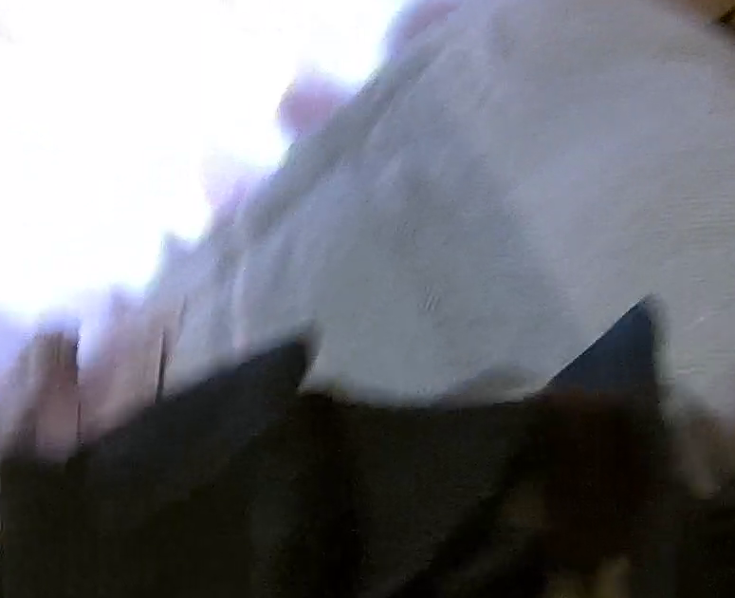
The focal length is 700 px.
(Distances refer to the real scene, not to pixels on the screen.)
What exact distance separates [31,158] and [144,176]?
23.9 cm

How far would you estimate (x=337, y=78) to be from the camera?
4.276 ft

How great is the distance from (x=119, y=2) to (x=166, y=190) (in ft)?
1.391

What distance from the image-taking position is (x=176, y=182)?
4.624 ft

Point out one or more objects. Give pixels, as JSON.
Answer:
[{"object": "black garment", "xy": [247, 484]}]

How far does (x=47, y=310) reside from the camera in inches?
61.16

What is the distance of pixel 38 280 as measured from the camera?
1.494 meters

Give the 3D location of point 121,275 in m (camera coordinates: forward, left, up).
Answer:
(1.527, 0.549, 0.067)

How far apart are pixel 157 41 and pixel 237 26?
0.481 ft

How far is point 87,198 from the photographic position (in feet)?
4.568

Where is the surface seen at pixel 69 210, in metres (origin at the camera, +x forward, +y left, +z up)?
(1.401, 0.622, 0.210)

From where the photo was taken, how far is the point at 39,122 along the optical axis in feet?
4.135

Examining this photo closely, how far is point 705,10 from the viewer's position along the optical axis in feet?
4.132

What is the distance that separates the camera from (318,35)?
1.238m
